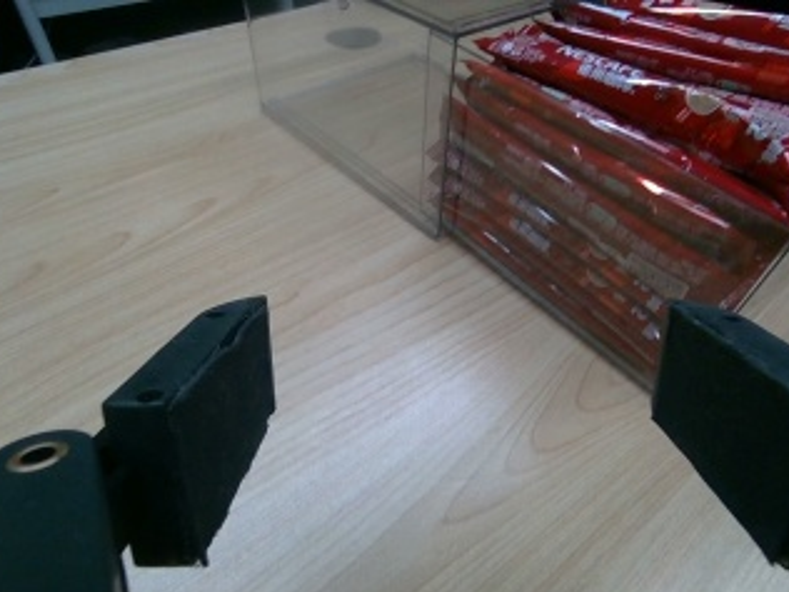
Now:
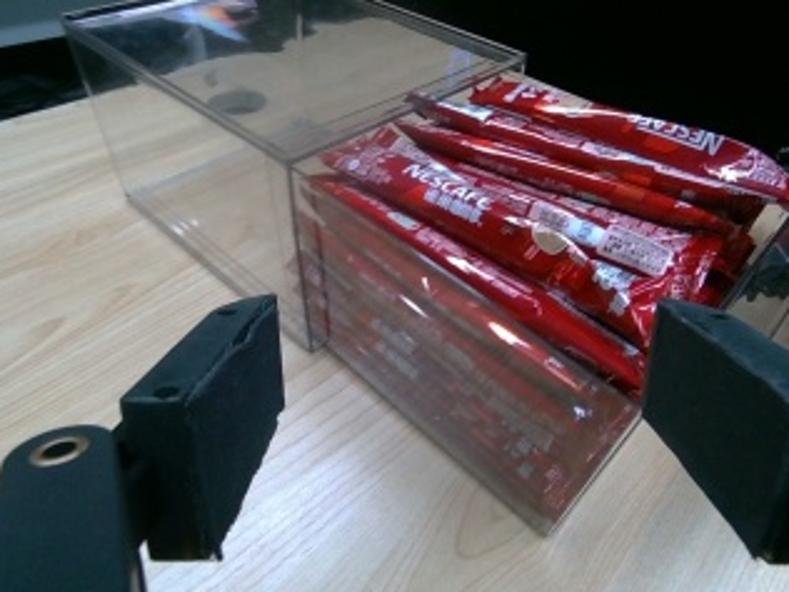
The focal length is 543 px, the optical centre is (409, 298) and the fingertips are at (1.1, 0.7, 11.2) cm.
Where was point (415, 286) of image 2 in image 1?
[563, 151]
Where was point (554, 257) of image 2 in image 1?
[706, 117]
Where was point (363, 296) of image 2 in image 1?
[505, 170]
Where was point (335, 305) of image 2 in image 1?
[471, 188]
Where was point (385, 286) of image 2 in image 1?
[531, 156]
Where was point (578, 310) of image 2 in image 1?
[724, 170]
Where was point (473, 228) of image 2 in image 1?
[625, 97]
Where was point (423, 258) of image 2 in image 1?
[575, 124]
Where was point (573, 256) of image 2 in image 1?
[727, 113]
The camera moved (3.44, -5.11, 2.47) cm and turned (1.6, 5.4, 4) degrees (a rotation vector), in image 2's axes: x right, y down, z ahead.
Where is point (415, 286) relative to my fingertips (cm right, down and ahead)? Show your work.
Match in image 1: (563, 151)
Lens distortion: small
Corrected for the turn = (563, 151) rotated by (-1.6, -5.4, -4) degrees = (498, 162)
Parallax in y = 162 - 286 = -124 px
Pixels from centre = 162 - 298 = -136 px
Depth = (focal length × move down - pixels from centre × move ahead) / parallax = (543 × (-5.11) - (-136) × 2.47) / (-124) = (-2774.73 - (-335.92)) / (-124) = -2438.81 / (-124) = 19.7 cm
Right of the camera = (x - centre x) × depth / focal length = (415 - 409) × 19.7 / 543 = 0.2 cm
Down from the camera = (y - centre y) × depth / focal length = (286 - 298) × 19.7 / 543 = -0.4 cm
From the fingertips = (right, down, depth) - fingertips = (0.2, -0.4, 19.7) - (1.1, 0.7, 11.2) = (-0.9, -1.1, 8.5) cm
Would the fingertips close on that exact spot? no
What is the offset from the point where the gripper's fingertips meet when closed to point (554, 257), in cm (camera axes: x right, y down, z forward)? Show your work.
Match in image 1: (706, 117)
Lens distortion: small
Corrected for the turn = (706, 117) rotated by (-1.6, -5.4, -4) degrees = (628, 124)
Parallax in y = 124 - 257 = -133 px
Pixels from centre = 124 - 298 = -174 px
Depth = (focal length × move down - pixels from centre × move ahead) / parallax = (543 × (-5.11) - (-174) × 2.47) / (-133) = (-2774.73 - (-429.78)) / (-133) = -2344.95 / (-133) = 17.6 cm
Right of the camera = (x - centre x) × depth / focal length = (554 - 409) × 17.6 / 543 = 4.7 cm
Down from the camera = (y - centre y) × depth / focal length = (257 - 298) × 17.6 / 543 = -1.3 cm
From the fingertips = (right, down, depth) - fingertips = (4.7, -1.3, 17.6) - (1.1, 0.7, 11.2) = (3.6, -2.0, 6.4) cm
Would the fingertips close on that exact spot? no
